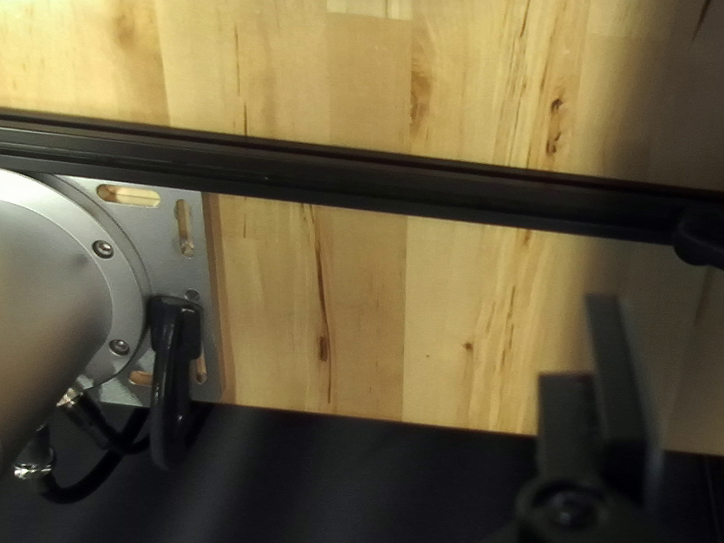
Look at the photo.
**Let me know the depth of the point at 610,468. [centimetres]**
10.3 centimetres.

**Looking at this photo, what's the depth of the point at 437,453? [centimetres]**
66.3 centimetres.

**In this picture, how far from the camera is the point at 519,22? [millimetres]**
376 millimetres.

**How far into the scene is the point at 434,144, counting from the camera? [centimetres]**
40.9 centimetres.

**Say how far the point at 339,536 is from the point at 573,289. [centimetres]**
28.8 centimetres.

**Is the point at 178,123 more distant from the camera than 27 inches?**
Nope.

